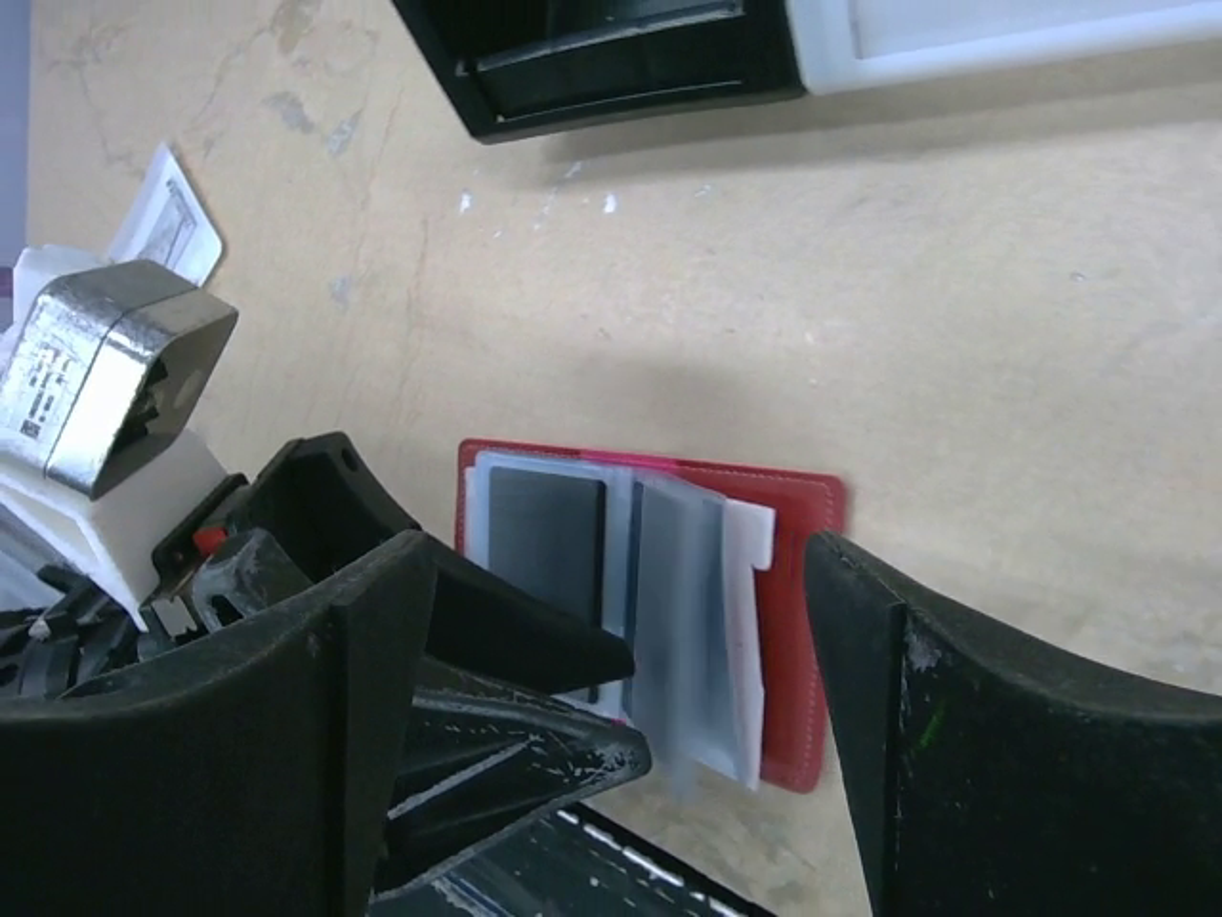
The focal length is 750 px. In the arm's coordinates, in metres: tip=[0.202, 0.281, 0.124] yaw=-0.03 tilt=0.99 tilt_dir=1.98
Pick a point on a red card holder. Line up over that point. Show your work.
Red card holder: pixel (808, 501)
Where the gripper would land: (803, 507)
Offset right in the picture ≈ 0.002 m
Offset up in the picture ≈ 0.002 m
Picture right, in the arm's axes = (cos(yaw), sin(yaw)) = (cos(-0.03), sin(-0.03)) = (1.000, -0.030)
Picture up, in the arm's axes = (-sin(yaw), cos(yaw)) = (0.030, 1.000)
Move = offset right · picture right + offset up · picture up = 0.002 · (1.000, -0.030) + 0.002 · (0.030, 1.000) = (0.002, 0.002) m
Goal = tip + move = (0.202, 0.281) + (0.002, 0.002) = (0.204, 0.283) m
Length of the move = √(0.002² + 0.002²) = 0.003 m
Lined up to begin with (within 0.02 m)? 0.003 < 0.02, so yes
